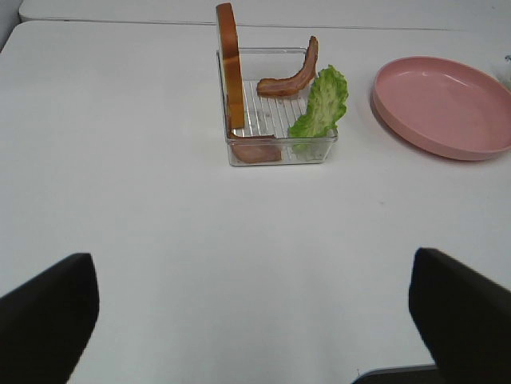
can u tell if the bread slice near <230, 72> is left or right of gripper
left

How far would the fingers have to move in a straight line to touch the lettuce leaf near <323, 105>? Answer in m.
0.402 m

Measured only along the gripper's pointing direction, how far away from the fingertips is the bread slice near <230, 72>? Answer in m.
0.368 m

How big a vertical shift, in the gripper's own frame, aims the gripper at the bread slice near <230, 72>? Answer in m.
up: 0.020 m

